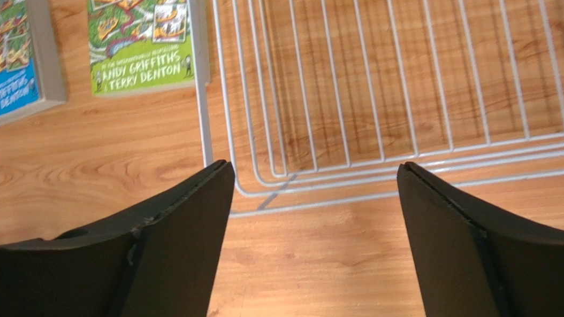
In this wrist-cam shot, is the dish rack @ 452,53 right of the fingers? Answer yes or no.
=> yes
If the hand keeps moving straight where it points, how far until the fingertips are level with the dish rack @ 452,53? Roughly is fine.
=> approx. 0.17 metres
